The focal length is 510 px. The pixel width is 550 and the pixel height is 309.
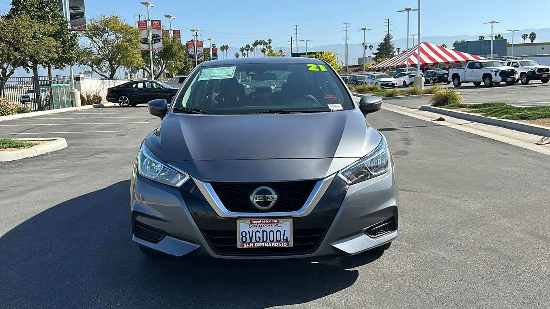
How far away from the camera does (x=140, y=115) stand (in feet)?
67.6

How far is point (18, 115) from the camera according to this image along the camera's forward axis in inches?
817

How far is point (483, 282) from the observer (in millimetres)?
3500

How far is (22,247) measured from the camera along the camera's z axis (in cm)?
434

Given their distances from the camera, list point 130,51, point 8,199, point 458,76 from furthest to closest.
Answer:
point 130,51
point 458,76
point 8,199

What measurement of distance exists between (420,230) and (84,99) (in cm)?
3028

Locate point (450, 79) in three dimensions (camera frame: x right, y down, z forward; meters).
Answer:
(13.82, -5.87, 40.35)

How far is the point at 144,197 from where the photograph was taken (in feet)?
11.0

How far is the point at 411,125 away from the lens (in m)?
14.5

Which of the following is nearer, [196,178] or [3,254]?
[196,178]

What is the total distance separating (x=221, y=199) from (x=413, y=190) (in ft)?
12.3

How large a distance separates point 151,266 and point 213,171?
3.64 ft

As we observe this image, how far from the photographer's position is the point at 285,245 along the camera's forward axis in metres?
3.18

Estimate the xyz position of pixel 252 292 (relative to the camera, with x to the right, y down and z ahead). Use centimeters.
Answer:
(-15, 92, 337)

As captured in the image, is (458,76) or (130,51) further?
(130,51)

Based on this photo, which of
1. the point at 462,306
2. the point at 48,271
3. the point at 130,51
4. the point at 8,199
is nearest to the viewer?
the point at 462,306

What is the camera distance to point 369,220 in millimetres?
3328

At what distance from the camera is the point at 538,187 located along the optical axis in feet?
20.8

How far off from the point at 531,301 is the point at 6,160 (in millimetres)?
9073

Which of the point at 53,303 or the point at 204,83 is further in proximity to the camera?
the point at 204,83

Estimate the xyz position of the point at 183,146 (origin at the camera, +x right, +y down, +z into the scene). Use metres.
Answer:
(-0.65, -0.05, 3.57)

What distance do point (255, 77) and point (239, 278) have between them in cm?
219

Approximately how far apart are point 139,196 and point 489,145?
8318mm
